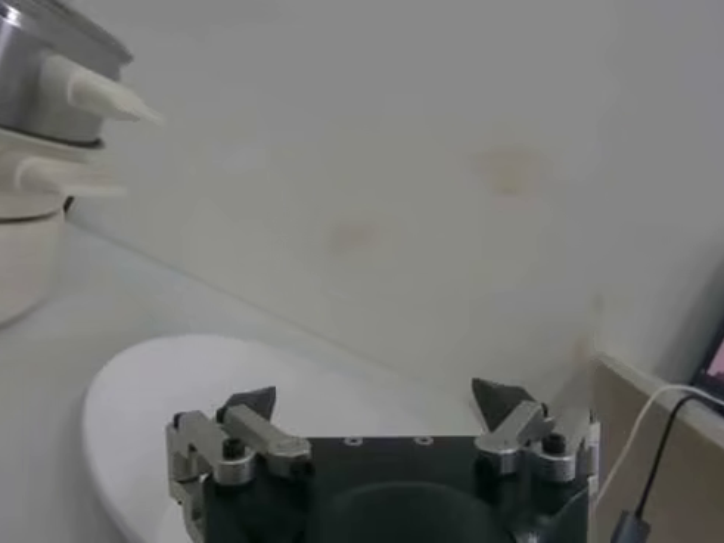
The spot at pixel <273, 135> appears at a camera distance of 64 centimeters.
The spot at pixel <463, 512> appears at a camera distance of 13 centimeters.
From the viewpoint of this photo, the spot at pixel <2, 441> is 26 centimeters away.
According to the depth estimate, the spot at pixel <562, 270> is 70 centimeters from the camera.
